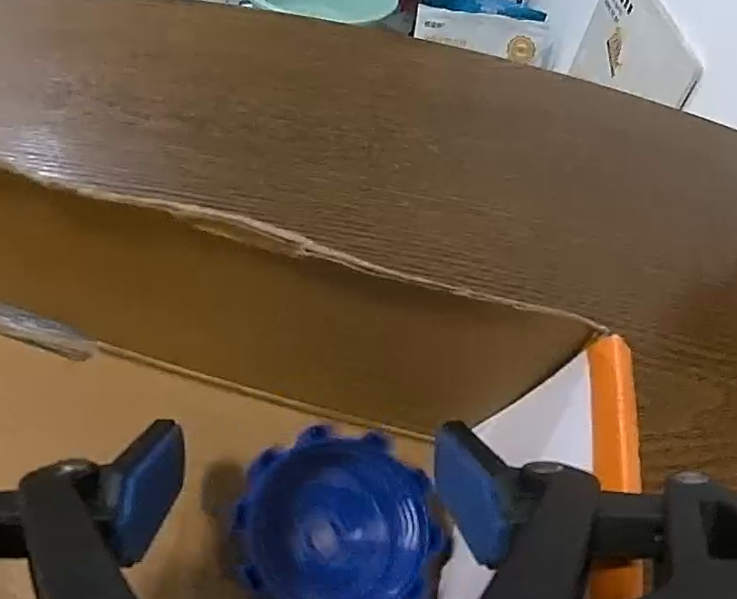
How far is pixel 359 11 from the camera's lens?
5.330ft

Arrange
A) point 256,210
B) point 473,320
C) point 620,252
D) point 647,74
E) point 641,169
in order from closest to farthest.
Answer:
point 473,320 < point 256,210 < point 620,252 < point 641,169 < point 647,74

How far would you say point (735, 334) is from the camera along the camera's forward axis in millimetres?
268

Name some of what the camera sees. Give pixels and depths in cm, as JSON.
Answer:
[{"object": "blue cap", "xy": [337, 534], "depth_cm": 16.2}, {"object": "wooden table", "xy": [401, 130], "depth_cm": 30.0}]

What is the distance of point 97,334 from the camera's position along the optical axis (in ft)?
0.628

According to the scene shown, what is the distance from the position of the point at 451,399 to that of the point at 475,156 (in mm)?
150

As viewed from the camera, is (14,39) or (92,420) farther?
(14,39)

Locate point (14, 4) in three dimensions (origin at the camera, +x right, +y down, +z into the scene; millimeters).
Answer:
(-193, -163, 310)

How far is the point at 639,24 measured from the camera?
0.989m

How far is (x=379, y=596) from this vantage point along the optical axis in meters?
0.153

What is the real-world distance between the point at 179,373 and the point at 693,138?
0.327m

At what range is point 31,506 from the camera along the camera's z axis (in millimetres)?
80

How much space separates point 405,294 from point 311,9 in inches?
65.87

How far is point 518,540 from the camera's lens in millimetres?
78

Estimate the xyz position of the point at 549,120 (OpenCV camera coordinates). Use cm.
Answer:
(9.5, -9.2, 33.4)

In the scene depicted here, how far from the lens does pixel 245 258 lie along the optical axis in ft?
0.520

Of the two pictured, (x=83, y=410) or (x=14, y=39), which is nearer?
(x=83, y=410)

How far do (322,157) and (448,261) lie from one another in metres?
0.071
